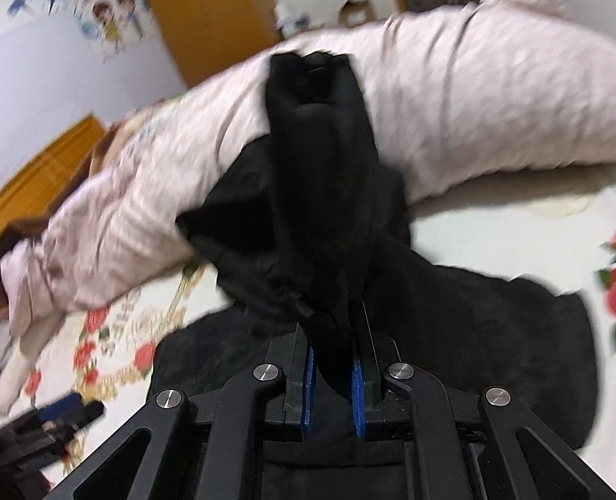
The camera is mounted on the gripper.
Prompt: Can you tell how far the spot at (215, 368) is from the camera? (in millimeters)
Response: 335 mm

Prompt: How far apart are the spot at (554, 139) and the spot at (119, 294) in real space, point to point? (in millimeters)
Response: 872 mm

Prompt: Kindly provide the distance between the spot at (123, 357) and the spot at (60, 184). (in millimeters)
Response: 1139 mm

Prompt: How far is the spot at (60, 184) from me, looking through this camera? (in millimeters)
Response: 1123 mm

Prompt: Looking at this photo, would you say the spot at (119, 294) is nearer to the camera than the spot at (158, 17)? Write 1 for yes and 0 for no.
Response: 1

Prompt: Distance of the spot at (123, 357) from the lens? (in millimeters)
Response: 508 mm

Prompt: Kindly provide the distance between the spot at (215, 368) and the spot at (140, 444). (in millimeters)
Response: 302 mm

